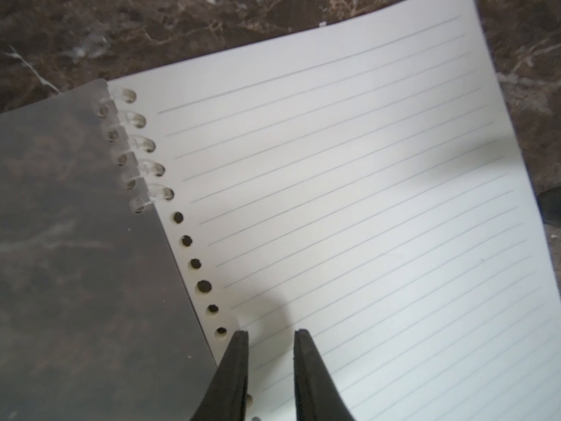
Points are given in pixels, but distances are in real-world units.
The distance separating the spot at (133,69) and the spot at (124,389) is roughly 5 in.
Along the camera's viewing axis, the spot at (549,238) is 6 in out.
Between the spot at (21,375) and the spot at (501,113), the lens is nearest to the spot at (21,375).
